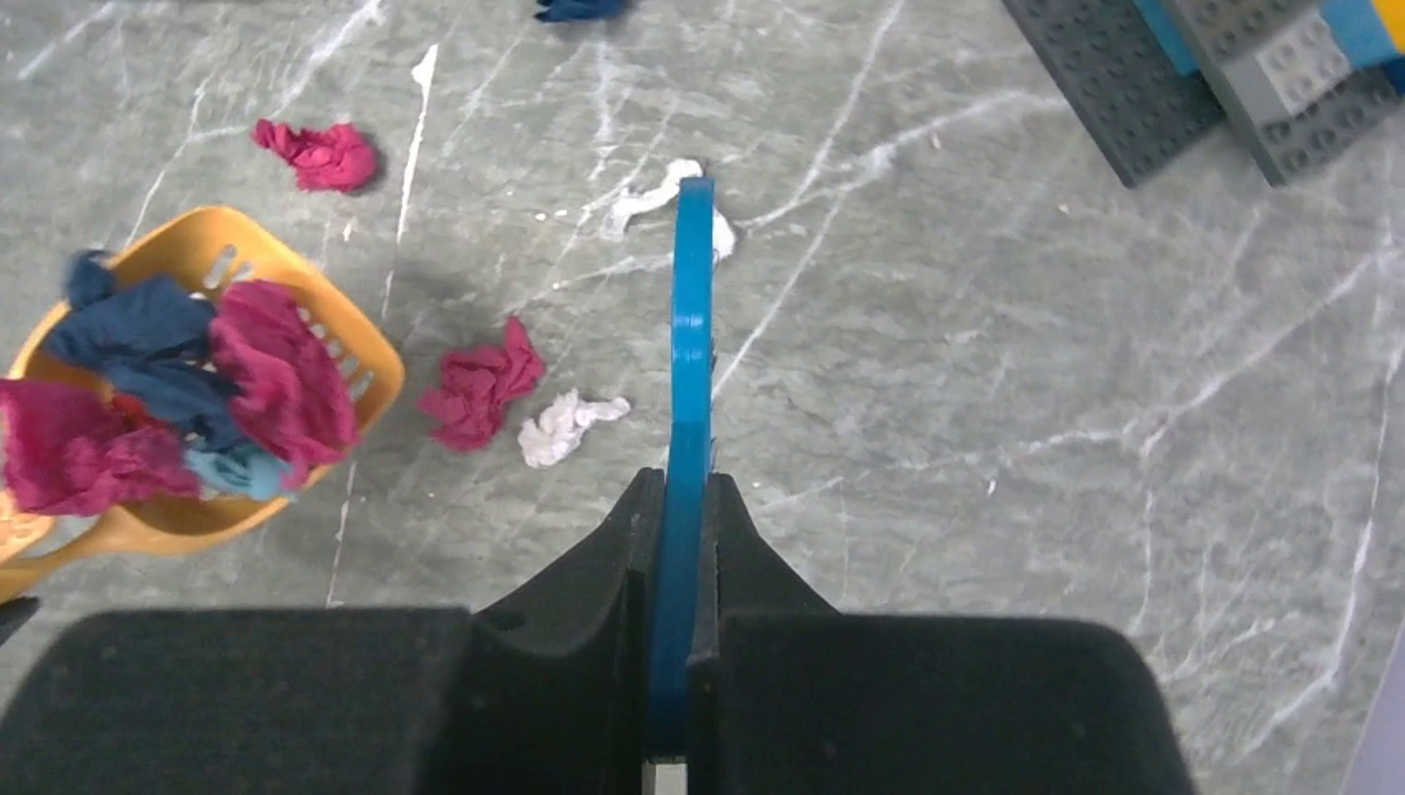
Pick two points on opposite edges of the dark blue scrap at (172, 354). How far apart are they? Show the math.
Real size: about 6.9 cm
Opposite edges: (67, 289), (236, 394)
Size in pixels = sqrt((236 - 67)^2 + (394 - 289)^2) = 199 px
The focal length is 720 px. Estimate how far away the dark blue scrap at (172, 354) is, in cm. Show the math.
Depth = focal length * real size / size in pixels = 720 * 6.9 / 199 = 25.0 cm
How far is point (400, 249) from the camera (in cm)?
36.8
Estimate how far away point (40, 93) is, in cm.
35.3
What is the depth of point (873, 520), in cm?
39.5
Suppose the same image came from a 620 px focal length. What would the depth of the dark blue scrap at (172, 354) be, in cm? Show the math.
Depth = focal length * real size / size in pixels = 620 * 6.9 / 199 = 21.5 cm
